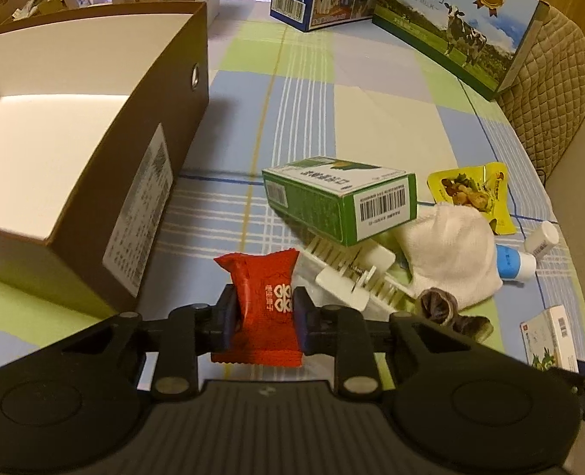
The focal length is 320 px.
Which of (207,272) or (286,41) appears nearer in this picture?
(207,272)

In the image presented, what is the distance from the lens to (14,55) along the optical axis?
0.732ft

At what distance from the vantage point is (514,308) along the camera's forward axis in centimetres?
23.5

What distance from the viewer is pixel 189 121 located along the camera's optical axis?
0.824 feet

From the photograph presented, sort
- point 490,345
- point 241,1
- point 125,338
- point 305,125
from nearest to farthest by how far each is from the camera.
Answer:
point 125,338
point 490,345
point 305,125
point 241,1

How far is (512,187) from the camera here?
0.32 meters

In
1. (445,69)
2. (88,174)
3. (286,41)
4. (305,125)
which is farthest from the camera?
(445,69)

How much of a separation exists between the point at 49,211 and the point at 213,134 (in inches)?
6.59

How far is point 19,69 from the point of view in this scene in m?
0.24

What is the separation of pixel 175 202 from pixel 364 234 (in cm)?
15.4

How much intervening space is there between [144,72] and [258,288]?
10.42 inches

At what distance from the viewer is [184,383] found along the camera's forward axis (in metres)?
0.06

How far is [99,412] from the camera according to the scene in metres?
0.05

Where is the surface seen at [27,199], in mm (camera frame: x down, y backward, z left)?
(-30, -217, 237)

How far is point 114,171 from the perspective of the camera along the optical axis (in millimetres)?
135

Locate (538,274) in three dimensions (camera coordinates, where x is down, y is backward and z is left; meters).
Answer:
(0.043, -0.258, -0.252)

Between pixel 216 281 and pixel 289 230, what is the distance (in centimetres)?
6.8

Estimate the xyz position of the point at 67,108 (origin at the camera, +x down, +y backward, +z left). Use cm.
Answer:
(-14.3, -27.7, 25.2)

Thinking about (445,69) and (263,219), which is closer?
(263,219)

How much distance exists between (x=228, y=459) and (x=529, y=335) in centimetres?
29.2

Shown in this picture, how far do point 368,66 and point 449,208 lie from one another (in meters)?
0.28

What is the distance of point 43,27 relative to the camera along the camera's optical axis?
0.666ft

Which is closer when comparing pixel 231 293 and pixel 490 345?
pixel 231 293
